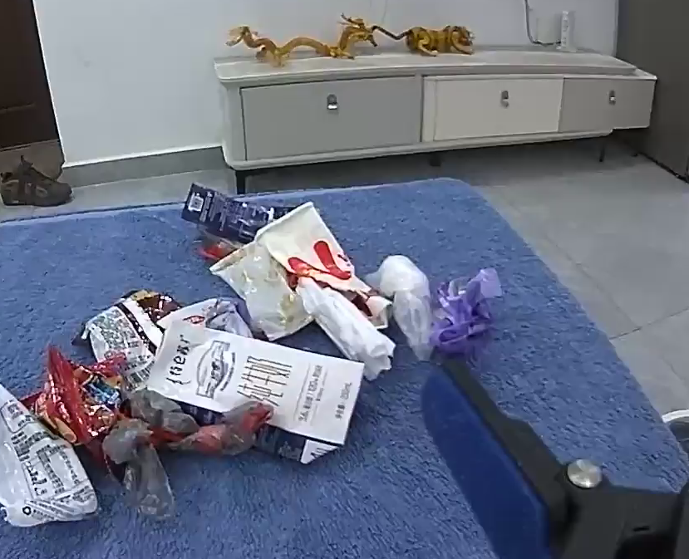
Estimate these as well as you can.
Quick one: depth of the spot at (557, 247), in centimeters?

139.6cm

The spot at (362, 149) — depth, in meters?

1.598m

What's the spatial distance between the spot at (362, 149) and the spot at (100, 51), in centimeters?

93.9cm

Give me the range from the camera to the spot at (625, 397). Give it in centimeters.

34.1cm

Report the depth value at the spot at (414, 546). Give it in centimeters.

25.5cm

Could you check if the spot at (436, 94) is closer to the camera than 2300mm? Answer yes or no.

yes

